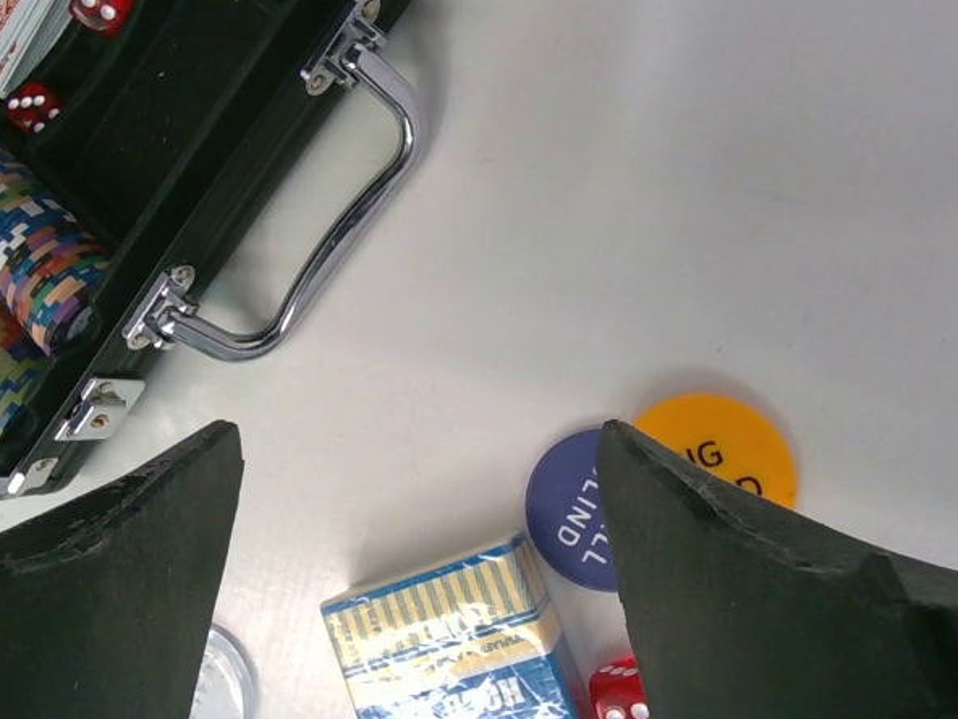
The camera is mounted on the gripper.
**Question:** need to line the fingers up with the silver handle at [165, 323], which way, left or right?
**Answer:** Hmm, left.

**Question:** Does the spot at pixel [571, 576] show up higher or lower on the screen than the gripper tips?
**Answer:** The spot at pixel [571, 576] is lower in the image.

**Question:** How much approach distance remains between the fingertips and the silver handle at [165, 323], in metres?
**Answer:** About 0.072m along the axis.

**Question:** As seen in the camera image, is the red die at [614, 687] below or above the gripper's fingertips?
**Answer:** In the camera image, the red die at [614, 687] is below the gripper's fingertips.

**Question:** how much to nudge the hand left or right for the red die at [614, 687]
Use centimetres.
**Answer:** That's 5.3cm to the right.

